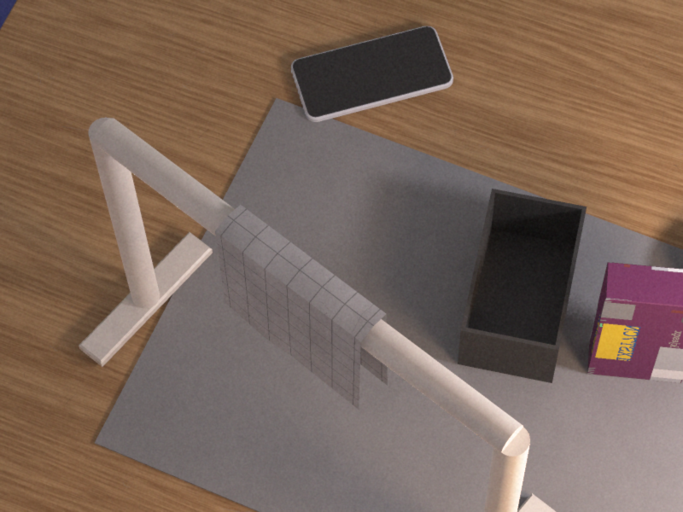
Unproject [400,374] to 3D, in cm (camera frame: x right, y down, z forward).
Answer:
(4.6, 9.2, 153.8)

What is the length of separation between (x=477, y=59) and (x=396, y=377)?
371 millimetres

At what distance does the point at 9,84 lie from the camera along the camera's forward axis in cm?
205.7

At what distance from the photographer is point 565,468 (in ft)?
6.09

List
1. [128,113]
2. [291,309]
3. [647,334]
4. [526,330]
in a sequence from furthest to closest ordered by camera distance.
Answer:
1. [128,113]
2. [526,330]
3. [647,334]
4. [291,309]

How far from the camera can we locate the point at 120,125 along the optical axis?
5.358 ft

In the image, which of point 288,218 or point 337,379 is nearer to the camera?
point 337,379

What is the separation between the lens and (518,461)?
152.1 cm

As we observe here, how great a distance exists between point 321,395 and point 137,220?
26.2 centimetres

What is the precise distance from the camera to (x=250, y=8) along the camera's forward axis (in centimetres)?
209.3

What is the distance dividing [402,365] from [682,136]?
60.5cm

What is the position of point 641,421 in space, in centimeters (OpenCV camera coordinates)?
(28.5, 15.7, 187.5)

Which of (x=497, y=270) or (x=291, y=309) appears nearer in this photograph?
(x=291, y=309)

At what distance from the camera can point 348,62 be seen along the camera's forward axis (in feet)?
6.72

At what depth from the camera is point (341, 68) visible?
2.04 meters

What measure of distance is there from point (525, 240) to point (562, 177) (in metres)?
0.09

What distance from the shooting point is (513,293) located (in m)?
1.93
